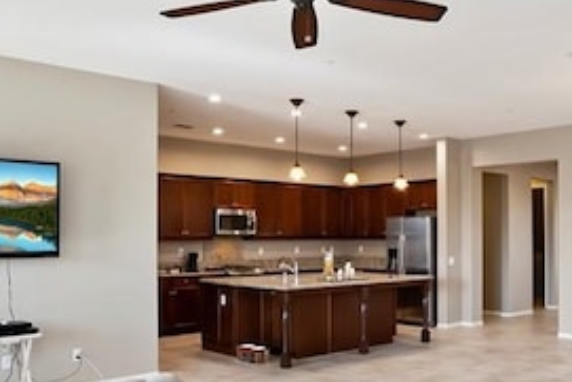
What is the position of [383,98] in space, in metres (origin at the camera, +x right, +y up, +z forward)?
(1.08, 1.00, 7.10)

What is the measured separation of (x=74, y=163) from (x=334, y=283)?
315 cm

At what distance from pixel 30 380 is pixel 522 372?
4600mm

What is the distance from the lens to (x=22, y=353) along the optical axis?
5400mm

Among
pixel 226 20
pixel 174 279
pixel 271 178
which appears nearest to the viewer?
pixel 226 20

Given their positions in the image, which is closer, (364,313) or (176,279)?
(364,313)

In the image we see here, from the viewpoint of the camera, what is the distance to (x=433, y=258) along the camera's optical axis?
9911mm

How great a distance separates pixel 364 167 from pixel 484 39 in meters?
7.35

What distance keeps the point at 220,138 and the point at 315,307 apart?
3.81m

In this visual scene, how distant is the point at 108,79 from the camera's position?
6.22m

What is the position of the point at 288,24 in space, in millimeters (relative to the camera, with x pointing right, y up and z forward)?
(31, 1162, 4653)

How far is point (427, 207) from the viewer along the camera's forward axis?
35.3 ft

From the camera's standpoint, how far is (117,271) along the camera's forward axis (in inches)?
241

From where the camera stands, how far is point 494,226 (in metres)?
11.2

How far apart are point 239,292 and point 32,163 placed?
2995 mm

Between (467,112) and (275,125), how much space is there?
2587 millimetres

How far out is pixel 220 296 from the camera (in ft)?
26.1

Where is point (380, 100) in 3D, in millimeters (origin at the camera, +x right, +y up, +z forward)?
(1075, 997, 7221)

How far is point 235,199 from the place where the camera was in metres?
10.6

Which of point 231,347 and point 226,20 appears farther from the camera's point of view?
point 231,347

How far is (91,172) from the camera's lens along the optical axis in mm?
6031

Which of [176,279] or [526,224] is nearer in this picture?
[176,279]

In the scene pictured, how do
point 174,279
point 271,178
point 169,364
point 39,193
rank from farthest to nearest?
point 271,178 → point 174,279 → point 169,364 → point 39,193
